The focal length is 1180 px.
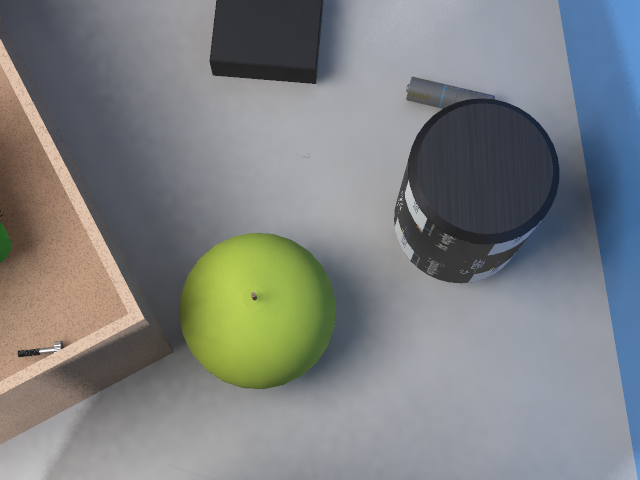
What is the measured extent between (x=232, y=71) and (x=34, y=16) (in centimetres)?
12.6

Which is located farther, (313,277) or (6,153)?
(6,153)

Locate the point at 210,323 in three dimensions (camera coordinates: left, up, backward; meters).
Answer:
(0.055, -0.042, -0.594)

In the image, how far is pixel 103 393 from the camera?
65.5cm

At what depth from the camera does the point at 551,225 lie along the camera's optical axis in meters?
0.678

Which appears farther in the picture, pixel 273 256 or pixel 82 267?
pixel 82 267

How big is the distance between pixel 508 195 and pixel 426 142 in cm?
4.7

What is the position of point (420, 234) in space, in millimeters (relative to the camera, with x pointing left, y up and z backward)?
(-52, 3, -604)

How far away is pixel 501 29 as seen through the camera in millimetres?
705

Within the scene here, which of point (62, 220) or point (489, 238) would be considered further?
point (62, 220)

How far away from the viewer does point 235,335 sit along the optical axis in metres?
0.590

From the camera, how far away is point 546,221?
2.227 feet

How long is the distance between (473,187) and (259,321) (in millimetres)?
125

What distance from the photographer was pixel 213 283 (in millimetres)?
597

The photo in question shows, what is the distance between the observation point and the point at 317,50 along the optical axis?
676mm

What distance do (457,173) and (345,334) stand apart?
0.449ft

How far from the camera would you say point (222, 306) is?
591 millimetres
